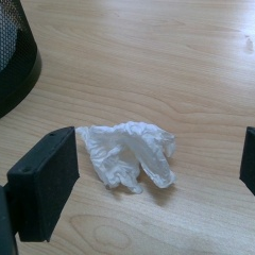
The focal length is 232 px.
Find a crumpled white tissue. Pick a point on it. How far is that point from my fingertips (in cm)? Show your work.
Where the fingertips would meet: at (156, 141), depth ≈ 11.2 cm
Crumpled white tissue: at (131, 152), depth ≈ 16.4 cm
Ahead = object depth - fingertip depth = 16.4 - 11.2 = 5.2 cm
Right of the fingertips ≈ -1.4 cm
Down from the fingertips ≈ 1.1 cm
Straight-line distance = √(ahead² + right² + down²) = √(5.2² + (-1.4)² + 1.1²) = 5.5 cm
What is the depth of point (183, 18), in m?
0.324
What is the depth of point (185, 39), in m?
0.290
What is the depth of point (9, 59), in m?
0.255
